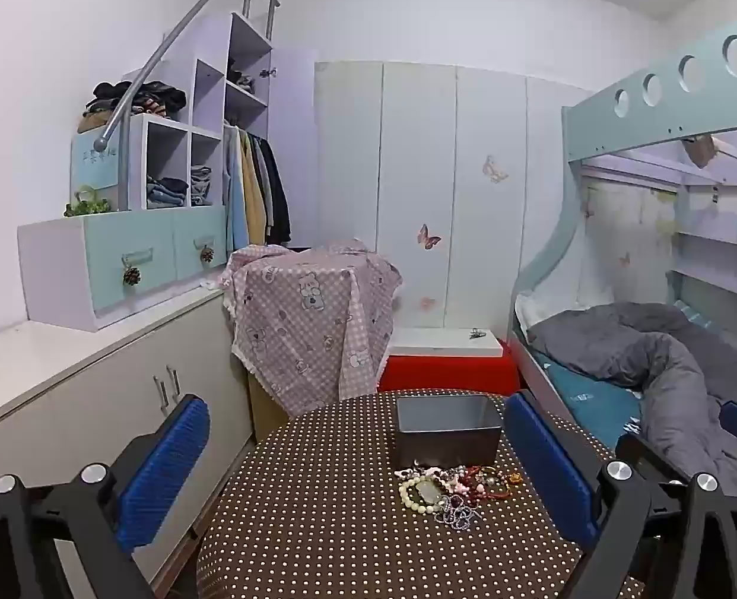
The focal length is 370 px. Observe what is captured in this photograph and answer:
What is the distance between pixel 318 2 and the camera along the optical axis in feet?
5.224

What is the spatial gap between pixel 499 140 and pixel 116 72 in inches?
72.03

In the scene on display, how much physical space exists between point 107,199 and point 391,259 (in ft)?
4.584

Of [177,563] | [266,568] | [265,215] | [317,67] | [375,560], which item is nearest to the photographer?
[266,568]

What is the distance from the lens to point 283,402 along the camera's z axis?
133.3 cm

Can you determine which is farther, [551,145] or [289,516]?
[551,145]

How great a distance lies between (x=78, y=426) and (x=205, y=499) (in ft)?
2.209

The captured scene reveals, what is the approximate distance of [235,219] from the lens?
137.1 cm

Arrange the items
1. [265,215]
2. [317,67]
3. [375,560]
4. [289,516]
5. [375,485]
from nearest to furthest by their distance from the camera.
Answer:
[375,560], [289,516], [375,485], [265,215], [317,67]

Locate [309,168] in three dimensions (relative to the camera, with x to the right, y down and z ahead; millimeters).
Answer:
(-298, -668, 1770)

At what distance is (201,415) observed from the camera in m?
0.104

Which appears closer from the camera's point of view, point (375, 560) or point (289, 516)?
point (375, 560)

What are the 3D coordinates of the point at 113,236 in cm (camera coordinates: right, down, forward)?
(-65.2, -15.9, 76.6)

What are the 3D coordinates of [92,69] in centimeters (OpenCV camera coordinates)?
(-98.6, -82.7, 83.6)

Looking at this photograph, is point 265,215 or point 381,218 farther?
point 381,218

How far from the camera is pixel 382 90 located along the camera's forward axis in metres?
1.708

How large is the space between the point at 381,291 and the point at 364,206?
19.80 inches

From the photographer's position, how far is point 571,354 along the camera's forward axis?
1365 millimetres

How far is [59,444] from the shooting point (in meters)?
0.479

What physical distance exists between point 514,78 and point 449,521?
204.7cm

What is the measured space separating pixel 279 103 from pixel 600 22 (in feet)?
6.773

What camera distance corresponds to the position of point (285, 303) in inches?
50.03

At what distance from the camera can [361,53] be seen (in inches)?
65.57
